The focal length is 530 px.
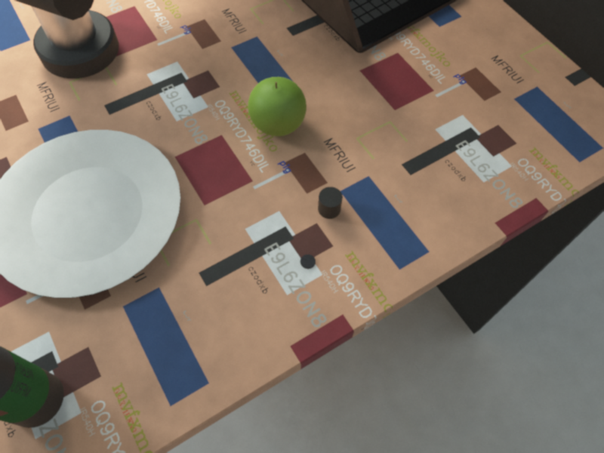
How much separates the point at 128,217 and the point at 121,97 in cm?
21.0

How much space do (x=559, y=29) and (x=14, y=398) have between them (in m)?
0.88

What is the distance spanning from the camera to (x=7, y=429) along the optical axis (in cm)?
56.9

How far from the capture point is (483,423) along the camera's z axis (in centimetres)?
146.9

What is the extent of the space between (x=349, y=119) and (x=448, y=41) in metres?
0.23

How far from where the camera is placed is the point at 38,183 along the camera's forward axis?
0.71 m

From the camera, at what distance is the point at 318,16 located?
87.0 centimetres

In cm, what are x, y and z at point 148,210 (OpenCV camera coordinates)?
(-20.1, -2.1, 69.0)

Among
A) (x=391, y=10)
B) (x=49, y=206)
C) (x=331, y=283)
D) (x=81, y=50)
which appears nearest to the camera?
(x=331, y=283)

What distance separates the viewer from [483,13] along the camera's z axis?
34.65 inches

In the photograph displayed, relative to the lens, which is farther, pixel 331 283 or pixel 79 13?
pixel 79 13

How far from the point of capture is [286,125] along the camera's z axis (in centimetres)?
71.1

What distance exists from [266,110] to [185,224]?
185 millimetres

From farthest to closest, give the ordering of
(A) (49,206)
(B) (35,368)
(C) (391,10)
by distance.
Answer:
(C) (391,10) > (A) (49,206) > (B) (35,368)

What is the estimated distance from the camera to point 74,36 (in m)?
0.77

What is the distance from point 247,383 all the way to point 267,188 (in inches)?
10.23

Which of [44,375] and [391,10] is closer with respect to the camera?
[44,375]

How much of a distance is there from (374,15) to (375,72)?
0.11 metres

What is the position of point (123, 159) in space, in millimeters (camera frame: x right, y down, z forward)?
(-245, -92, 724)

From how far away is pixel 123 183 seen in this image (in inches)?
28.03

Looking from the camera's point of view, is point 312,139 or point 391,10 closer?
point 312,139

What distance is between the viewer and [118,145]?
729mm

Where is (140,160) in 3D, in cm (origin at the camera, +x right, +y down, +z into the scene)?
(-22.0, -9.0, 72.0)
